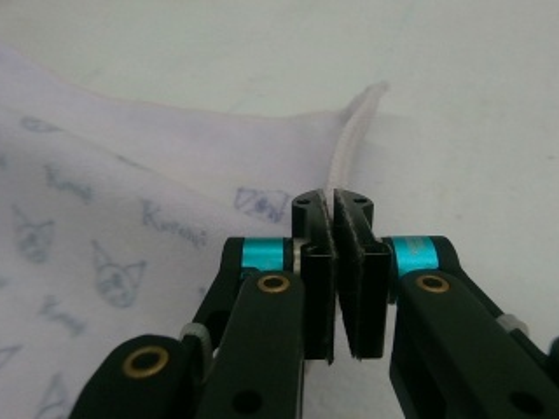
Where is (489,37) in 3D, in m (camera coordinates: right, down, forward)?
(0.127, -0.104, 0.224)

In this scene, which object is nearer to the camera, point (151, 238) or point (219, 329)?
point (219, 329)

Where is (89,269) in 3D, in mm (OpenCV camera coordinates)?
(-84, 27, 170)

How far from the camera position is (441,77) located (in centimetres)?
21.3

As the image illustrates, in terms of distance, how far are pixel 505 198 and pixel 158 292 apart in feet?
0.518

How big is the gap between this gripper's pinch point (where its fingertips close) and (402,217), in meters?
0.073

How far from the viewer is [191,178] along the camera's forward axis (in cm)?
19.3

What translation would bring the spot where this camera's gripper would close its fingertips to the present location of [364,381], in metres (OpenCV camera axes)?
(0.019, 0.054, 0.025)

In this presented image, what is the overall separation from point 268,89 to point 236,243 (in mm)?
164

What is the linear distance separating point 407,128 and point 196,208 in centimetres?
11.6

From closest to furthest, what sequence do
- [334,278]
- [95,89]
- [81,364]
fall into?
[334,278] < [81,364] < [95,89]

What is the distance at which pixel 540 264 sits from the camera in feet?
0.486

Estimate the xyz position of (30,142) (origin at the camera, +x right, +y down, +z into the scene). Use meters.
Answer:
(-0.115, -0.031, 0.177)

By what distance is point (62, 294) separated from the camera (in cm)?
16.9

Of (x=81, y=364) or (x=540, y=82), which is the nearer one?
(x=81, y=364)

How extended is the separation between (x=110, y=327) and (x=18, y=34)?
0.324 meters

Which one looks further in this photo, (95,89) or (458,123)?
(95,89)

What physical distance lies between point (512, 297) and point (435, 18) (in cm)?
18.5

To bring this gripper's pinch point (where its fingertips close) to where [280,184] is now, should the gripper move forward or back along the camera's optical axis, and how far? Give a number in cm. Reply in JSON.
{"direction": "forward", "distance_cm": 7.0}

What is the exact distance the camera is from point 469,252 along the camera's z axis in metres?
0.156

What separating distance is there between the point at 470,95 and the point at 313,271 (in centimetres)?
17.2

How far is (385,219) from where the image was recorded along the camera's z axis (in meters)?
0.171

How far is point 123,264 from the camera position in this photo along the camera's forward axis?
167 mm

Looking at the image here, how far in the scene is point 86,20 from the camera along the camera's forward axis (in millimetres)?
332

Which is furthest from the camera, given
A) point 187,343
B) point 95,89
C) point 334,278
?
point 95,89

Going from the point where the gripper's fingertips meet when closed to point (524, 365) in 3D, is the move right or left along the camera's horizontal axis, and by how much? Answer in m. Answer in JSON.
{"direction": "right", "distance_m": 0.022}

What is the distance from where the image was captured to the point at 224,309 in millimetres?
73
